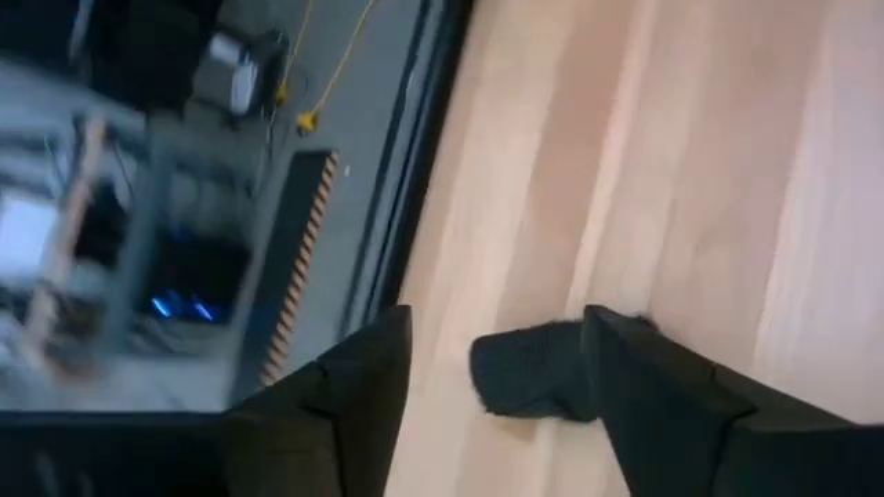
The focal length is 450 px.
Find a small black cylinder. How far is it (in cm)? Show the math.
Position in the image: (532, 384)
Edges: (523, 329), (537, 417)
Span in pixels = sqrt((537 - 523)^2 + (417 - 329)^2) = 89 px
True span: about 4.6 cm
Distance from the camera = focal length * true span / span in pixels = 450 * 4.6 / 89 = 23.3 cm
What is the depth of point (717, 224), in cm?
21.5
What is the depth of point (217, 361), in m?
2.605
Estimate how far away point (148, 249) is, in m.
2.846
